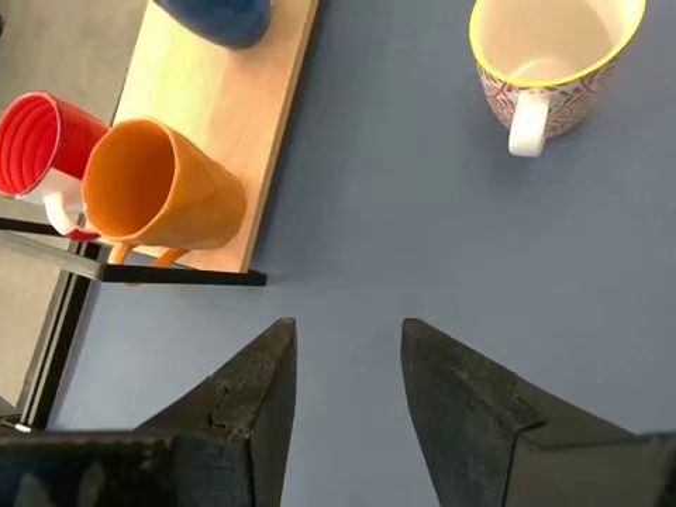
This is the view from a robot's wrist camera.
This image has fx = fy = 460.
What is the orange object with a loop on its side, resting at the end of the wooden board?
A mug

Camera-wise, the spot at pixel 116,378 or the red mug seen at 34,141, which is closer?
the red mug seen at 34,141

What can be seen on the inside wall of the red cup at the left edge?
Ridges or rings

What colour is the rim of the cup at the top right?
The rim is yellow.

